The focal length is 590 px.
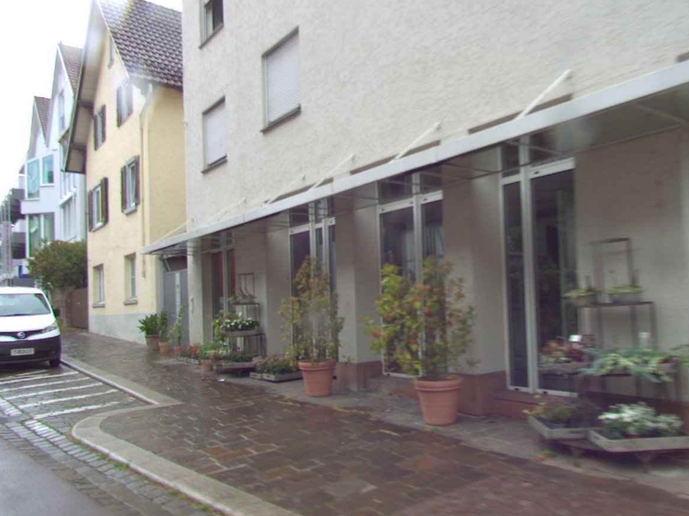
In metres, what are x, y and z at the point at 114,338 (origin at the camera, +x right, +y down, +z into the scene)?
(-7.73, 2.65, 20.26)

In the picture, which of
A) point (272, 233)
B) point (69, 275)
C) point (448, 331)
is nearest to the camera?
point (448, 331)

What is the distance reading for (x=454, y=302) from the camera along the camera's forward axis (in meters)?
6.45

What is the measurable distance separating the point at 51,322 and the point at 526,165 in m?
11.7

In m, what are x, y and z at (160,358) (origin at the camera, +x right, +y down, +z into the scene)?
(-4.60, 2.47, 15.03)

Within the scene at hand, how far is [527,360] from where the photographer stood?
22.0ft

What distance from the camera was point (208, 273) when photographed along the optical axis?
45.6 ft

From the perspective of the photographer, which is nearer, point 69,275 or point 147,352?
point 147,352

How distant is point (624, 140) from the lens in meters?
5.03

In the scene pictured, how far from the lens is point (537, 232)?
6.37m

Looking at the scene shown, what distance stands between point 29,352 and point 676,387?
41.4 feet

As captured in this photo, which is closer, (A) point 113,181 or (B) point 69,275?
(A) point 113,181

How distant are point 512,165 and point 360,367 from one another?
342cm

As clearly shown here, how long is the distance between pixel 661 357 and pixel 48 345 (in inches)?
495

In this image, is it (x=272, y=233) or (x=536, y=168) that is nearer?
(x=536, y=168)

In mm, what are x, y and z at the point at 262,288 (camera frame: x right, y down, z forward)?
(-1458, 539, 10637)

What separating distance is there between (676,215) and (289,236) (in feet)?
23.5

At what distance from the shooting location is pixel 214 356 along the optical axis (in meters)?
10.7

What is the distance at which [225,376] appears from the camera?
35.5ft

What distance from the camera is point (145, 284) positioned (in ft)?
57.0

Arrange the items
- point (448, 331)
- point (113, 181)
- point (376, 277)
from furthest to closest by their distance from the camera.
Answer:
point (113, 181), point (376, 277), point (448, 331)

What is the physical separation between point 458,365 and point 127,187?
15.4 meters

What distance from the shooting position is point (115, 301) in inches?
800
